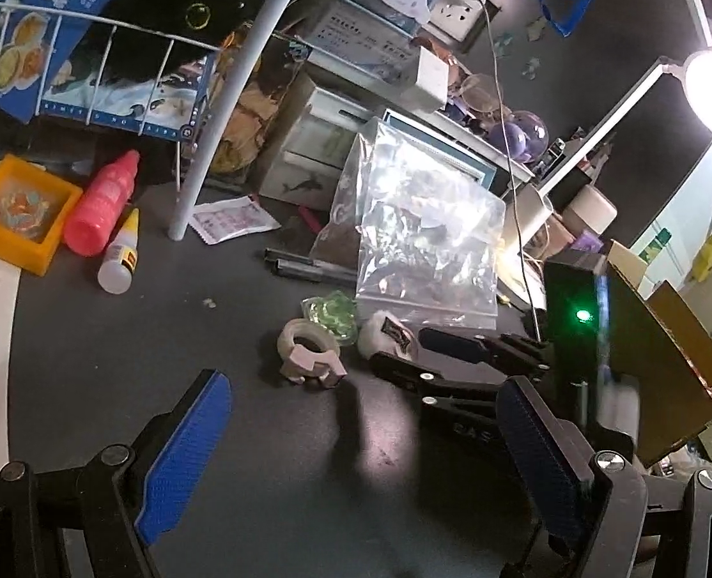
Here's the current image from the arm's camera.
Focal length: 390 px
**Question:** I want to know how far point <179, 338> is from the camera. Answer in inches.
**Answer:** 8.6 inches

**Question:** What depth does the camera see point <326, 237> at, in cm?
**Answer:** 34.5 centimeters

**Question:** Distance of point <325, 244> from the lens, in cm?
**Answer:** 34.5 centimeters

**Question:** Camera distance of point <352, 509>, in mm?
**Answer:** 199 millimeters

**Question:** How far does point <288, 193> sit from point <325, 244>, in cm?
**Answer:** 8.4 centimeters

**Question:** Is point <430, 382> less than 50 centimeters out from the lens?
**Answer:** Yes

